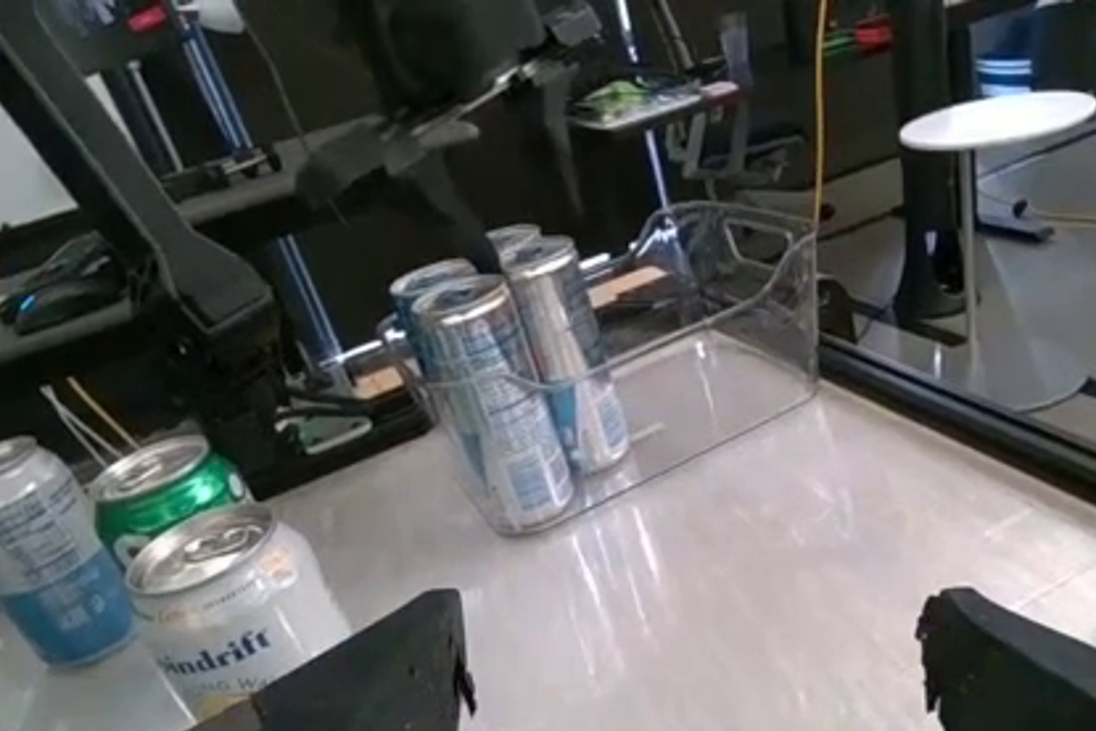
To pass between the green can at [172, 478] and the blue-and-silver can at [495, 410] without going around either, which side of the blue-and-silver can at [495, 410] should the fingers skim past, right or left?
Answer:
left
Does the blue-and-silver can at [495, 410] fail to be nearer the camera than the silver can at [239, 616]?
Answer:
yes
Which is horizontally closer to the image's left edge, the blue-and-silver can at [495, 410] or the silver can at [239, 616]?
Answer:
the silver can
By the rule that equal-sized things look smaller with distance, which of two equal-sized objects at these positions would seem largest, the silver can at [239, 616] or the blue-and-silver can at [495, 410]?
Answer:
the silver can
